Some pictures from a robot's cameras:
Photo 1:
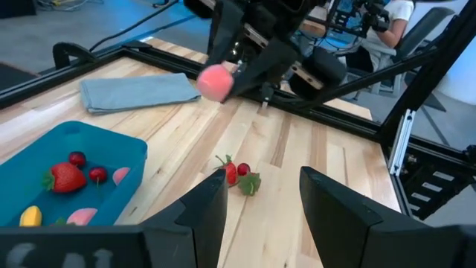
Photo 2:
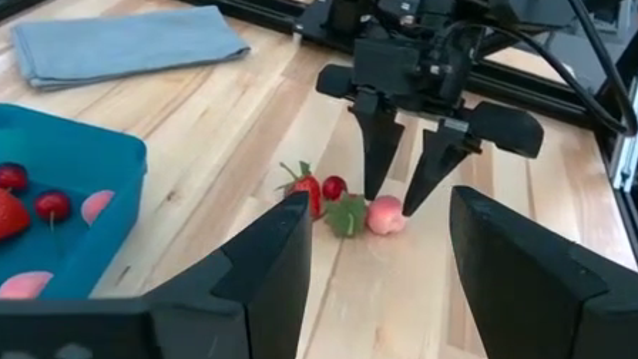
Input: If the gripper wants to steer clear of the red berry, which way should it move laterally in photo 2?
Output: right
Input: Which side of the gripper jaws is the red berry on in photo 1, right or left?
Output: left
